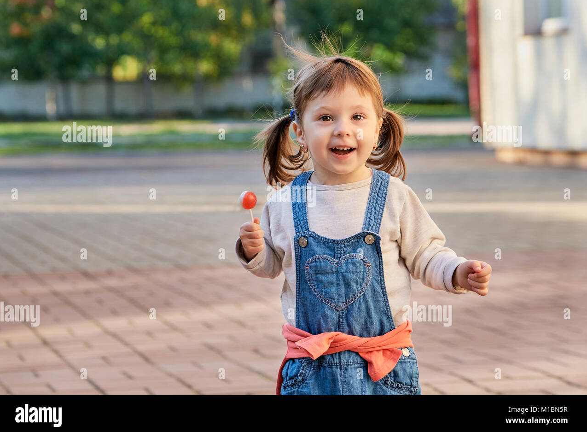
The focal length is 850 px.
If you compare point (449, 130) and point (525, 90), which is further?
point (449, 130)

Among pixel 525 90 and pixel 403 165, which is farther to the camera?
pixel 525 90

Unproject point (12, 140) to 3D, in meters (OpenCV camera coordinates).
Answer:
(-8.49, -2.29, 25.60)

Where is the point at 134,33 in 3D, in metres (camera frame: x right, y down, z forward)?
(-6.99, -8.00, 37.17)

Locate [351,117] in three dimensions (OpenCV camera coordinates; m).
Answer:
(0.16, -0.27, 2.30)

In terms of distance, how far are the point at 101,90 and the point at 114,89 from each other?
0.64 meters

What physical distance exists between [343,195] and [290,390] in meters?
0.55

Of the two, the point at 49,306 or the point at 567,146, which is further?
the point at 567,146

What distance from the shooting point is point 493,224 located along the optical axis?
855 centimetres

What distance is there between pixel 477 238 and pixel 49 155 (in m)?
14.9

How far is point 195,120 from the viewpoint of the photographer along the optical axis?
38052 mm

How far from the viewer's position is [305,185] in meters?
2.38

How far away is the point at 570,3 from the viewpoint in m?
13.3

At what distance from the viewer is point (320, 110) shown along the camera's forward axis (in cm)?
229

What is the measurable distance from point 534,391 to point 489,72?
1313cm

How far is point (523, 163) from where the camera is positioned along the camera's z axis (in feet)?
50.3

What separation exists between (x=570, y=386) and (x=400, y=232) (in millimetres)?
1864

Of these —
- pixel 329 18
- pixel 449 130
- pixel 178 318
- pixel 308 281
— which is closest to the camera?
pixel 308 281

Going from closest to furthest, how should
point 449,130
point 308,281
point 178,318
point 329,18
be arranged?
point 308,281, point 178,318, point 449,130, point 329,18

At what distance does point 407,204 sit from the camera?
7.69ft

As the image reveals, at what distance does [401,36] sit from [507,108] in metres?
28.9

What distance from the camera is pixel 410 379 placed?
2.33 meters

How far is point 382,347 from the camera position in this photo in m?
2.27
